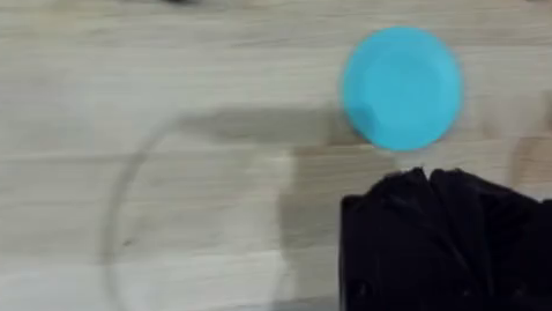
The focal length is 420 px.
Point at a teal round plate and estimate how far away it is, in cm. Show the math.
Pixel: (402, 79)
Opposite edges: (402, 27), (402, 149)
Size in the image = 149 - 27 = 122 px
Real size ≈ 11.5 cm
Distance = focal length * real size / size in the image = 420 * 11.5 / 122 = 39.6 cm
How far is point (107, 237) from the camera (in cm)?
36.0
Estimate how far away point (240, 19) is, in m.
0.381
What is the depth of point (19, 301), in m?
0.348
